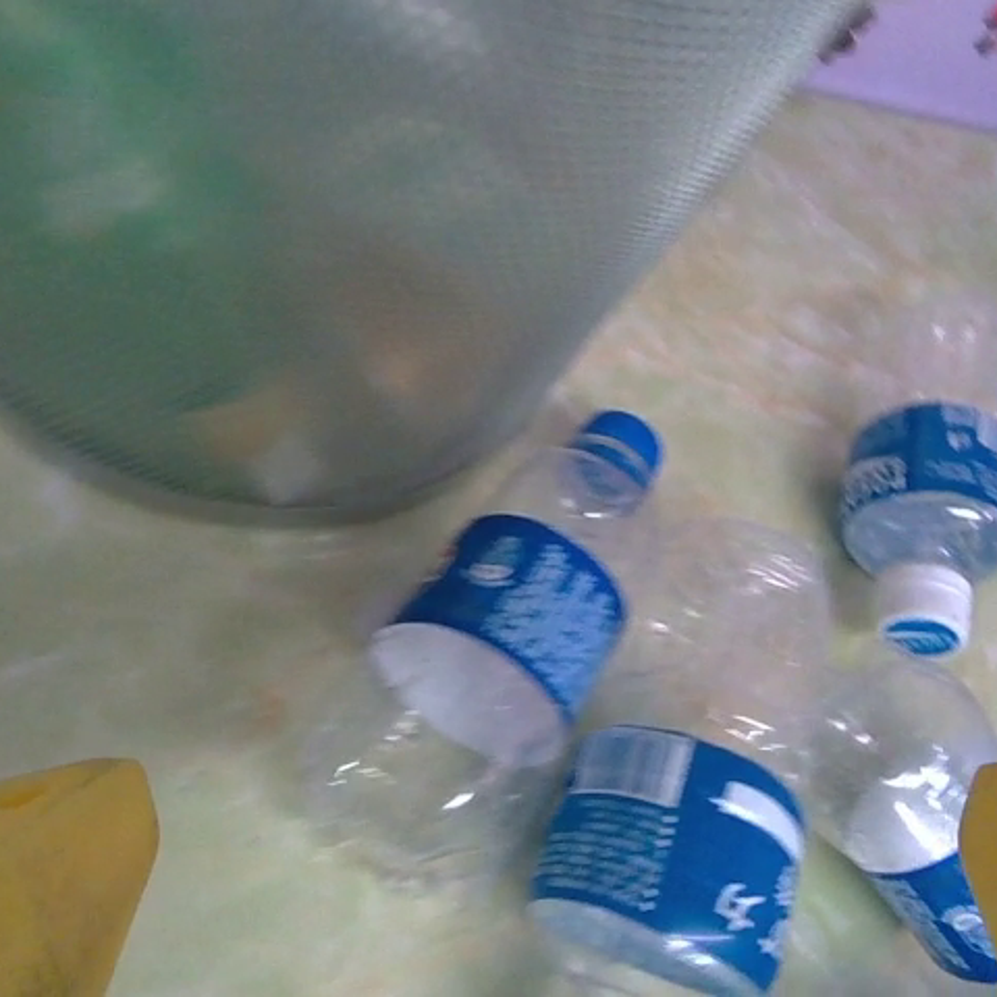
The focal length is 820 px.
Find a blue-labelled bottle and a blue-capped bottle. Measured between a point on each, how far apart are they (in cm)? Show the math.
Blue-labelled bottle: at (667, 860), depth: about 18.6 cm
Blue-capped bottle: at (433, 767), depth: about 23.3 cm
Offset in the image plane: about 6.0 cm
Depth offset = 23.3 - 18.6 = 4.7 cm
Distance = sqrt(offset in the image plane^2 + depth offset^2) = sqrt(6.0^2 + 4.7^2) = 7.6 cm
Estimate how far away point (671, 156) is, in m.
0.15
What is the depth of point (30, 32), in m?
0.11
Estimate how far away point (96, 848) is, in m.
0.08
